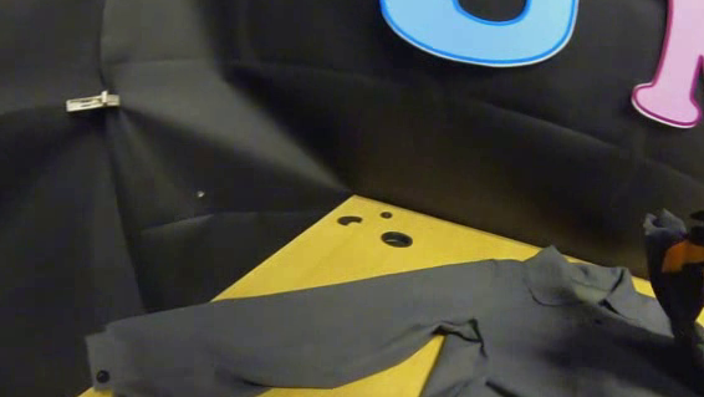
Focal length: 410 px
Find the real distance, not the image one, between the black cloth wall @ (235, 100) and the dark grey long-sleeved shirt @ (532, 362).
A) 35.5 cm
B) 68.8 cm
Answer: B
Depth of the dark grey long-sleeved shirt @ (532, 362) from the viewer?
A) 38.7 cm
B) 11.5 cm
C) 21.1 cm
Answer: A
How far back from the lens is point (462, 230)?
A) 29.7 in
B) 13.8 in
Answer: A
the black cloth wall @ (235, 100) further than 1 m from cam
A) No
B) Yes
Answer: A
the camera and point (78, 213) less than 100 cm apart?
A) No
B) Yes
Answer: B
